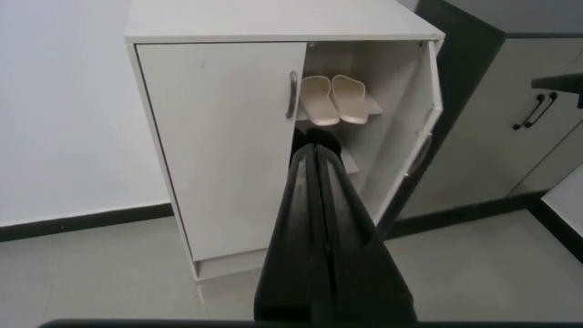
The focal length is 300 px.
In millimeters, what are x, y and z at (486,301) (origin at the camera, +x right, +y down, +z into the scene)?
(659, 453, 989)

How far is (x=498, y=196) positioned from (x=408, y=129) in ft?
2.361

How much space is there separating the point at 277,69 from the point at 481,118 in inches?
21.05

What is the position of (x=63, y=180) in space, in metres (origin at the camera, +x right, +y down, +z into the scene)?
(-0.640, 0.041, 0.833)

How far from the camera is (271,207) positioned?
720 mm

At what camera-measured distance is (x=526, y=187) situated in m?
1.128

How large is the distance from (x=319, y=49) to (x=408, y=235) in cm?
73.9

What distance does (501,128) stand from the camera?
2.506 feet

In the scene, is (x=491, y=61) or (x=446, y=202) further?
(x=446, y=202)

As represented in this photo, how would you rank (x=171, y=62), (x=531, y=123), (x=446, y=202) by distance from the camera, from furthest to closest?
(x=446, y=202) > (x=531, y=123) > (x=171, y=62)

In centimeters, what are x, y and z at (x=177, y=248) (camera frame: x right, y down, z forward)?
(-36.7, 26.5, 96.3)

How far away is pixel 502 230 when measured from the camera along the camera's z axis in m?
1.173

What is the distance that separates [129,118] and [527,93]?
96.3 centimetres

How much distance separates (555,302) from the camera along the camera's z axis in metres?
1.019

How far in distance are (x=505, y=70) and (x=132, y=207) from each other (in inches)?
42.51

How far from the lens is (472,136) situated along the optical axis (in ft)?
2.444

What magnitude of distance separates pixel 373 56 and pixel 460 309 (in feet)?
2.772

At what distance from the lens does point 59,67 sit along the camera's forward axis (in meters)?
0.631

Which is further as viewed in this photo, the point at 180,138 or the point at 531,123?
the point at 531,123

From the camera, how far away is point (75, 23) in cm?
58.7

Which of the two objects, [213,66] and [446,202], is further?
[446,202]

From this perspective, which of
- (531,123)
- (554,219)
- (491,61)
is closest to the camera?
(491,61)

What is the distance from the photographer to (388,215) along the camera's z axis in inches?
37.98
